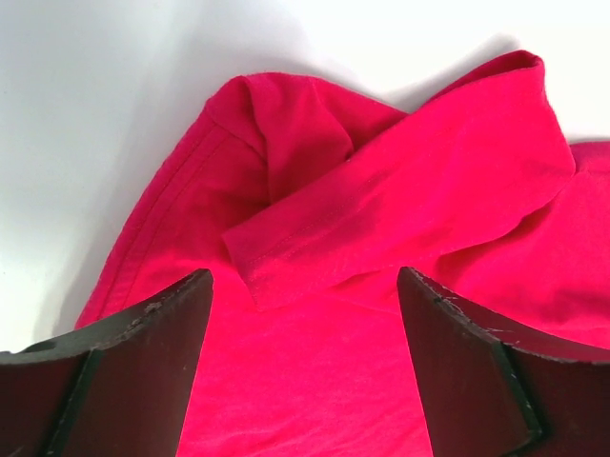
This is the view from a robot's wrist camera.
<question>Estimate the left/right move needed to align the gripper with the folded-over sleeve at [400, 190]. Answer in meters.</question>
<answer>My estimate is 0.045 meters right.</answer>
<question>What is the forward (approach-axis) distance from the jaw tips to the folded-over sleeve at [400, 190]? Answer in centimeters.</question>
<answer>4.4 centimeters in the pointing direction.</answer>
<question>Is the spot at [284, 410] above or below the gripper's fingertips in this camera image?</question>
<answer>In the camera image, the spot at [284, 410] is below the gripper's fingertips.</answer>
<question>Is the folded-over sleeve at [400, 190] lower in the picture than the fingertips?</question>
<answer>No.</answer>
